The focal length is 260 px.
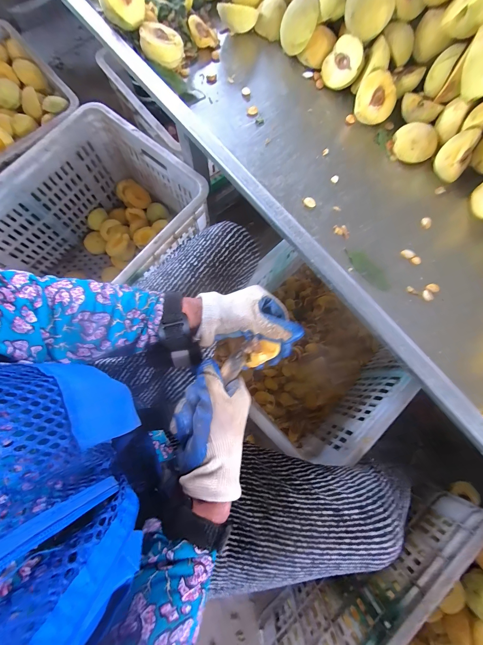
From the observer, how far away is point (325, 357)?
2.151 ft

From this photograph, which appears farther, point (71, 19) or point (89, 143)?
point (71, 19)

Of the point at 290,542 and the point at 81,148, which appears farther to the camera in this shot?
the point at 81,148

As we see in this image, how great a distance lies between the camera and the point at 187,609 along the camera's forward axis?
21.6 cm

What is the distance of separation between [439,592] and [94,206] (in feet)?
3.516

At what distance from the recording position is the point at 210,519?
23.9 cm

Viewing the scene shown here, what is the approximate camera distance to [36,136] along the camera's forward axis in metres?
0.557

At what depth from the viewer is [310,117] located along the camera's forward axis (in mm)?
438

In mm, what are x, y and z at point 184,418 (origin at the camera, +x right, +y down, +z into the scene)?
(-58, 98, 272)

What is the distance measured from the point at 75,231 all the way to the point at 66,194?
0.115 m

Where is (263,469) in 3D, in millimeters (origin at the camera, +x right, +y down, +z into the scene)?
(30, 199, 359)

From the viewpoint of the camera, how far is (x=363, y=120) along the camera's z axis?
0.420 metres

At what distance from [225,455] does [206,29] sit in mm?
650

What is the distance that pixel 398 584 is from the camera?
44.9cm

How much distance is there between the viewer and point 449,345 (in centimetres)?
35.4

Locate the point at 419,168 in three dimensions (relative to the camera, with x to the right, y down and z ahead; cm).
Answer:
(29.0, -25.0, 43.1)

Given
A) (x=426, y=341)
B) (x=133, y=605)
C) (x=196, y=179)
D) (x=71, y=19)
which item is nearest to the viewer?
(x=133, y=605)

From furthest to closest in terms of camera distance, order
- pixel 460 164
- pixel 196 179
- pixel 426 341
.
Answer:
pixel 196 179
pixel 460 164
pixel 426 341

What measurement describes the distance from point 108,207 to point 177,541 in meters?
0.838

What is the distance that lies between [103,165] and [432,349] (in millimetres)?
839

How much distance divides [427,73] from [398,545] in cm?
66.7

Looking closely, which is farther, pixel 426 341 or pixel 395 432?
pixel 395 432

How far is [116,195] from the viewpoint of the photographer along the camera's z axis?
0.785 m
